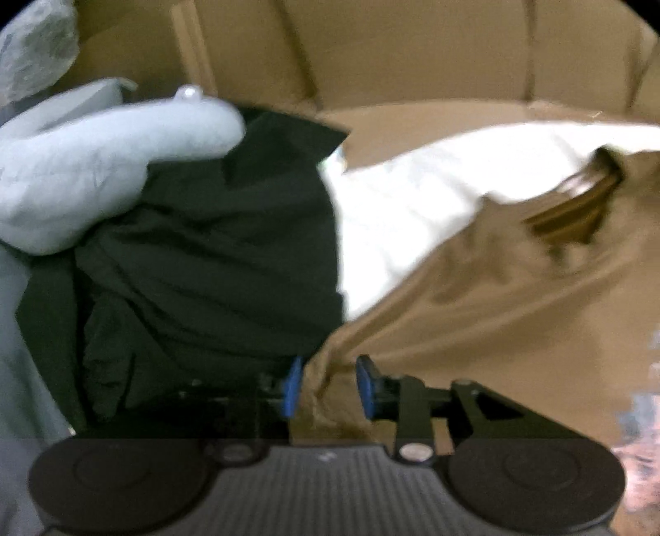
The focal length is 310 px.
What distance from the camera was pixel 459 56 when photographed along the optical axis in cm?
25.8

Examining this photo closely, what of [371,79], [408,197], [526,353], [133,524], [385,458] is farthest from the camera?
[371,79]

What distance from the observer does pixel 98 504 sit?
3.7cm

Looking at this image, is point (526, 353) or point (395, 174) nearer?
point (526, 353)

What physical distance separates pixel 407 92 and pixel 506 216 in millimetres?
244

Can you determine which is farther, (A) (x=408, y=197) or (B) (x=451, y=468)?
(A) (x=408, y=197)

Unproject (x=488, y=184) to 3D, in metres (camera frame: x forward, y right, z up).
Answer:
(0.220, 0.137, 0.095)

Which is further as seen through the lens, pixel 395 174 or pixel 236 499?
pixel 395 174

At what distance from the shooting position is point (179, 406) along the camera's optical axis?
0.255ft

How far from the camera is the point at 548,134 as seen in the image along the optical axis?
226mm

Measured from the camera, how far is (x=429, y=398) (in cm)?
9.0

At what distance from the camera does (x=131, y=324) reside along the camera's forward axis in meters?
0.174

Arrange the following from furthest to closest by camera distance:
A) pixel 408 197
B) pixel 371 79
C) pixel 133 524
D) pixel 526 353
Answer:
1. pixel 371 79
2. pixel 408 197
3. pixel 526 353
4. pixel 133 524

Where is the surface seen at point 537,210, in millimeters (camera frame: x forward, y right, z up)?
(186, 160, 66)

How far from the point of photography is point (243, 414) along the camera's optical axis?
0.251ft

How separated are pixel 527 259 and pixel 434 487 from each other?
0.183 meters

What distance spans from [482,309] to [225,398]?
5.97 inches

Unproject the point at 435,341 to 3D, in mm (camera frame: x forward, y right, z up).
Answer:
(171, 64, -25)

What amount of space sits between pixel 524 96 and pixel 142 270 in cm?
45.9

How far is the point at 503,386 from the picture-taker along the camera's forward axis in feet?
0.492

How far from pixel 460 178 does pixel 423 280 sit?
0.359 feet

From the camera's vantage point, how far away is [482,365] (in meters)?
0.157
